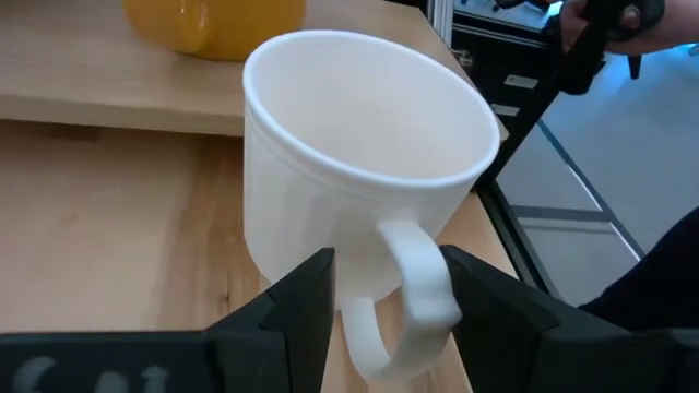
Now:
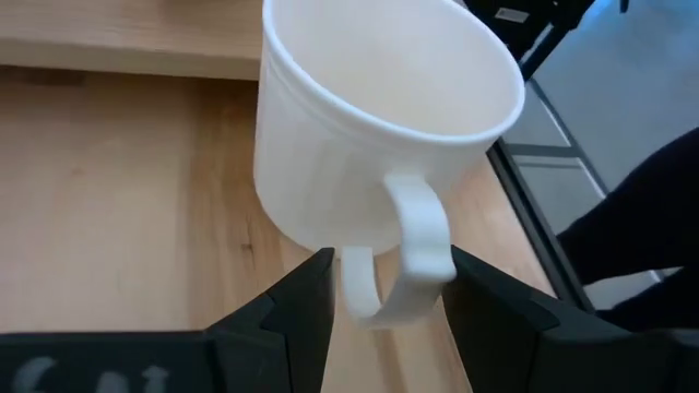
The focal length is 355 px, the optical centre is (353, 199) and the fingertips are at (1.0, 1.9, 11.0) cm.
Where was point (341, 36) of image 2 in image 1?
[321, 93]
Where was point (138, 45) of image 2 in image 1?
[143, 104]
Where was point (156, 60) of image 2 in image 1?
[160, 118]
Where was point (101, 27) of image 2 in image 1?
[111, 88]
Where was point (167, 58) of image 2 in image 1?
[171, 116]
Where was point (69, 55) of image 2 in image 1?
[78, 111]
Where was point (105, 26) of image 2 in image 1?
[115, 87]
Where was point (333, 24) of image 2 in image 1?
[313, 82]
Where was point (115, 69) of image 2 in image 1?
[118, 124]
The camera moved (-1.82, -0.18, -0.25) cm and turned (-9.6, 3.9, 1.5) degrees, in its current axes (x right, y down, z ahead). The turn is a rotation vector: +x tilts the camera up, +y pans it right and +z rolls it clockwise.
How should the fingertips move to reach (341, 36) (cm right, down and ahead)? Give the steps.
Match in image 1: (321, 93)
Lens distortion: small
Without the rotation = (321, 93) rotated by (9.6, -3.9, -1.5) degrees = (290, 24)
Shift in x = 290 - 341 = -51 px
Pixels from centre = 290 - 353 = -63 px
Depth = (focal length * move right - pixels from centre * move ahead) / shift = (355 * (-1.82) - (-63) * (-0.25)) / (-51) = (-646.1 - 15.75) / (-51) = -661.85 / (-51) = 13.0 cm
Right of the camera = (x - centre x) * depth / focal length = (341 - 353) * 13.0 / 355 = -0.4 cm
Down from the camera = (y - centre y) * depth / focal length = (36 - 199) * 13.0 / 355 = -6.0 cm
Offset = (right, down, depth) - fingertips = (-0.4, -6.0, 13.0) - (1.0, 1.9, 11.0) = (-1.4, -7.9, 2.0) cm
Between the fingers? no
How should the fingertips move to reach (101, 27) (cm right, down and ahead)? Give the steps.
Match in image 1: (111, 88)
Lens distortion: small
Without the rotation = (111, 88) rotated by (9.6, -3.9, -1.5) degrees = (50, 18)
Shift in x = 50 - 101 = -51 px
Pixels from centre = 50 - 353 = -303 px
Depth = (focal length * move right - pixels from centre * move ahead) / shift = (355 * (-1.82) - (-303) * (-0.25)) / (-51) = (-646.1 - 75.75) / (-51) = -721.85 / (-51) = 14.2 cm
Right of the camera ≈ -10.2 cm
Down from the camera ≈ -7.0 cm
Offset = (right, down, depth) - fingertips = (-10.2, -7.0, 14.2) - (1.0, 1.9, 11.0) = (-11.2, -8.9, 3.2) cm
Between the fingers? no
